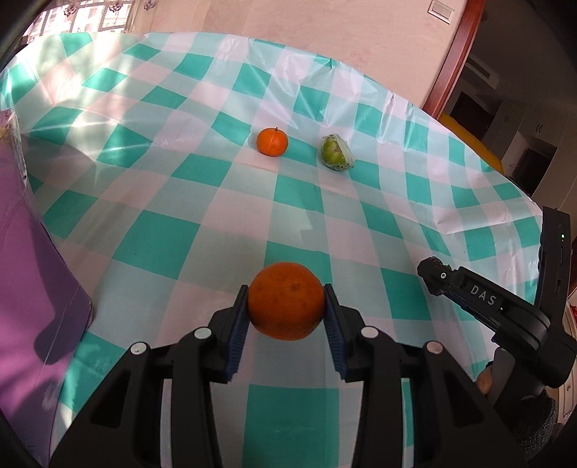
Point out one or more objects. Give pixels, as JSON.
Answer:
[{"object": "purple container", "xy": [32, 274]}, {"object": "clear wrap", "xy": [337, 157]}]

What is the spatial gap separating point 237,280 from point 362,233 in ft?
0.49

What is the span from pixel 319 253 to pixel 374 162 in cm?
25.3

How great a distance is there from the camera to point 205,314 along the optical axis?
12.6cm

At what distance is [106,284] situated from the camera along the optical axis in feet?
0.36

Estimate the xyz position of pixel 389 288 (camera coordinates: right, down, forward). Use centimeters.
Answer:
(9.6, 4.9, 19.0)

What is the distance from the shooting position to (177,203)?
18.2 centimetres

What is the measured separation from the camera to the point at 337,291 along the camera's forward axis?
0.17 m

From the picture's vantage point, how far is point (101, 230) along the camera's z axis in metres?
0.13

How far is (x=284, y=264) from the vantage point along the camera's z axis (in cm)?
11.2

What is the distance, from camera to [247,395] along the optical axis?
99 mm

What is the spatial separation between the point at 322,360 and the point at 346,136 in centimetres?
35.3

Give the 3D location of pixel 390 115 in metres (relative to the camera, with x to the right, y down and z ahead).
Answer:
(0.196, -0.231, 0.347)

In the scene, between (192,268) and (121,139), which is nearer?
(192,268)

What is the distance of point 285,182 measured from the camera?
0.854 ft

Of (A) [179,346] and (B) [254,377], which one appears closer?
(A) [179,346]

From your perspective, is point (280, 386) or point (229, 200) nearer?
point (280, 386)

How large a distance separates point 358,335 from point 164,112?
1.001ft
